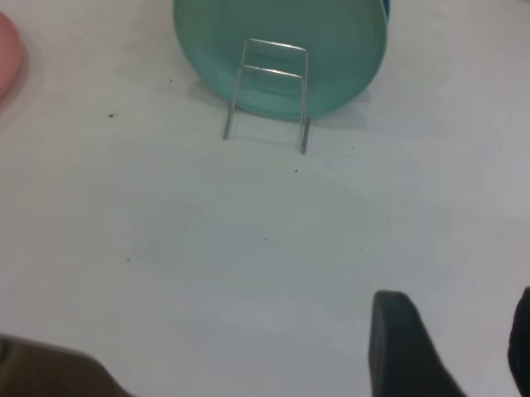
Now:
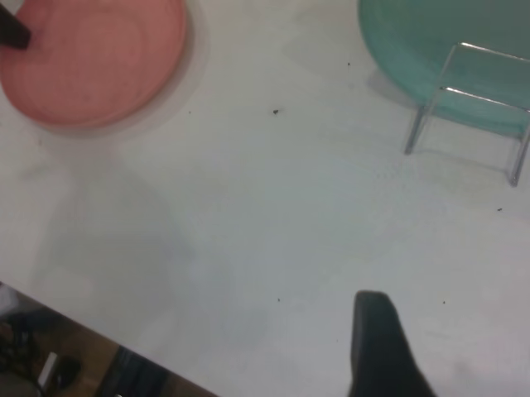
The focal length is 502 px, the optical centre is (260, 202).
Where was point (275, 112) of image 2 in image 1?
[111, 115]
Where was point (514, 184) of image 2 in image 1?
[304, 153]
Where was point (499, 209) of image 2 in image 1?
[296, 171]
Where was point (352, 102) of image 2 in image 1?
[176, 105]
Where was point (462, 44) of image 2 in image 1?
[252, 50]
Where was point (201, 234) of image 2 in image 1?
[48, 217]
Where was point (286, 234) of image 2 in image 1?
[131, 207]
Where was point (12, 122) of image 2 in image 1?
out of view
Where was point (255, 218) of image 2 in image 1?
[100, 199]
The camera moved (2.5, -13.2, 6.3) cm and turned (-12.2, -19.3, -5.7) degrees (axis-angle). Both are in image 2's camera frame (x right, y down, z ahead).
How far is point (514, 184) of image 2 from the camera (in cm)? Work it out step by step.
Same point in image 1: (304, 153)
Lens distortion: small
Corrected for the turn = (304, 153) rotated by (12.2, 19.3, 5.7) degrees = (505, 44)
Disparity in y = 44 - 184 = -140 px
Pixels from centre = 44 - 202 = -158 px
Depth = (focal length × move down - pixels from centre × move ahead) / disparity = (502 × (-13.2) - (-158) × 6.3) / (-140) = (-6626.4 - (-995.4)) / (-140) = -5631 / (-140) = 40.2 cm
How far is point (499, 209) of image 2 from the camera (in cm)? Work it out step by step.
Same point in image 1: (296, 171)
Lens distortion: small
Corrected for the turn = (296, 171) rotated by (12.2, 19.3, 5.7) degrees = (492, 65)
Disparity in y = 65 - 209 = -144 px
Pixels from centre = 65 - 202 = -137 px
Depth = (focal length × move down - pixels from centre × move ahead) / disparity = (502 × (-13.2) - (-137) × 6.3) / (-144) = (-6626.4 - (-863.1)) / (-144) = -5763.3 / (-144) = 40.0 cm
